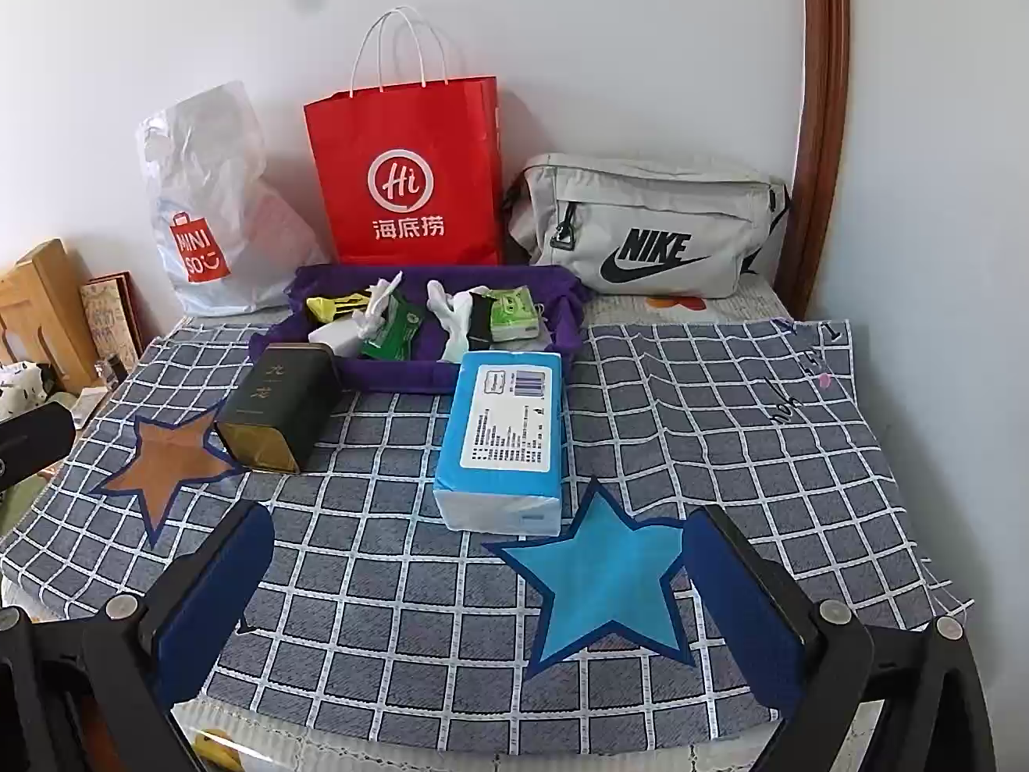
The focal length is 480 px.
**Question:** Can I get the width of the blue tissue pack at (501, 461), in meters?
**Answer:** roughly 0.087 meters

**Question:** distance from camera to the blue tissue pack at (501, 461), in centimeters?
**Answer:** It's 33.5 centimeters away.

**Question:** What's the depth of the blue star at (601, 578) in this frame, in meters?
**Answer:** I'd say 0.309 meters.

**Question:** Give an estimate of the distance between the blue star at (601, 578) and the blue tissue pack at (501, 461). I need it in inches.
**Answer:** About 4.4 inches apart.

